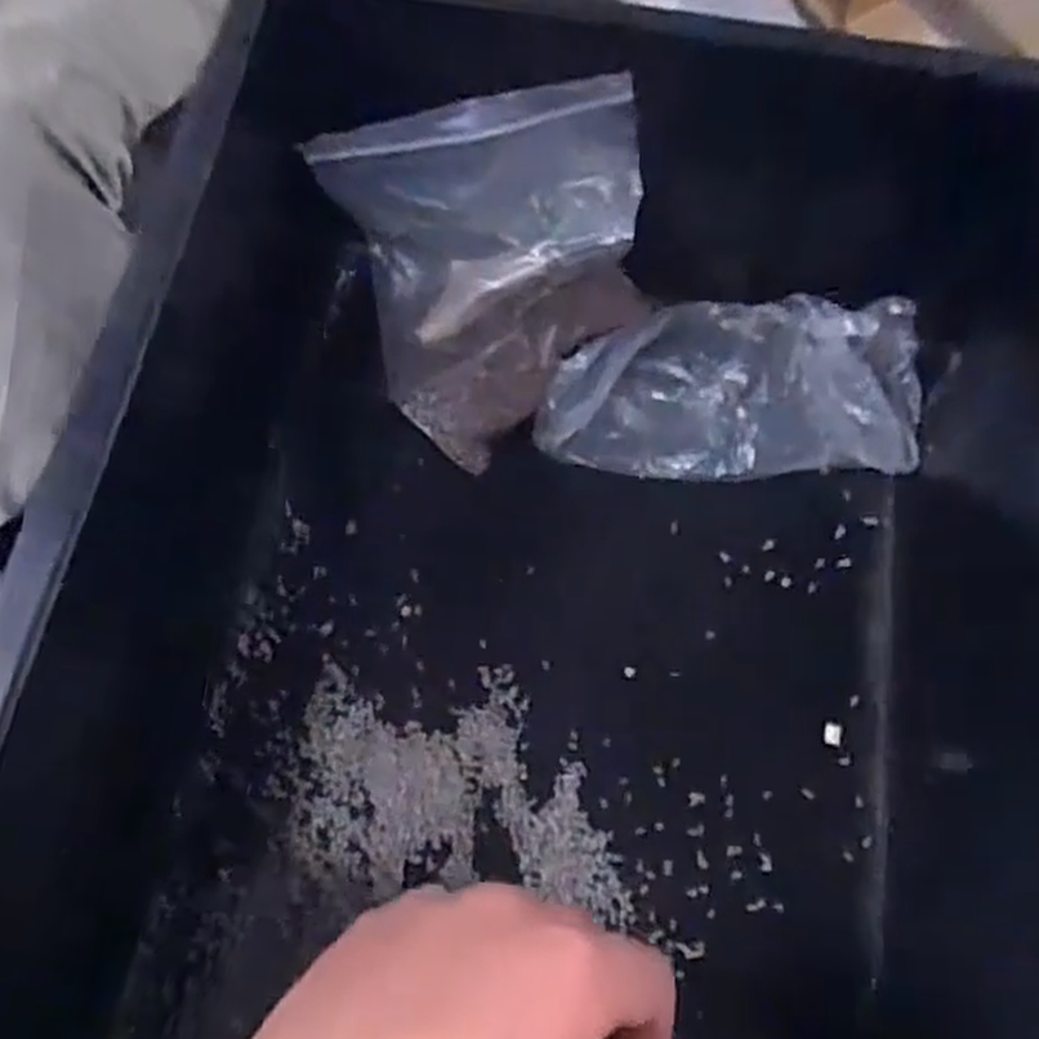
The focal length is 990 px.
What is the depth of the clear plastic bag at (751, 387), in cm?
50.6
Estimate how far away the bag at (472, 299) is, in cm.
47.3
